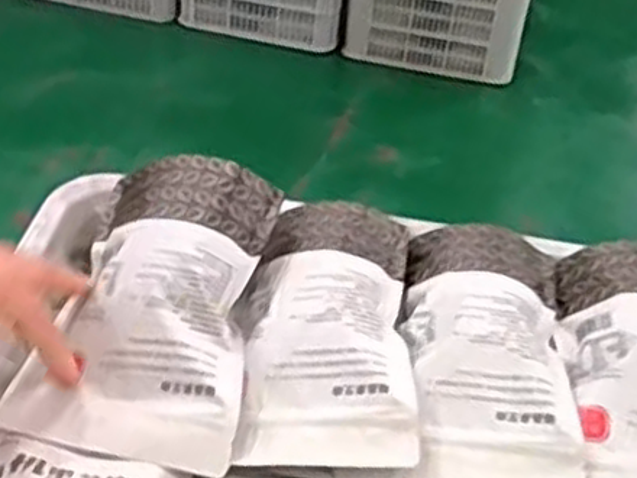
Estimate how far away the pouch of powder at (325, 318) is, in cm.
60.8
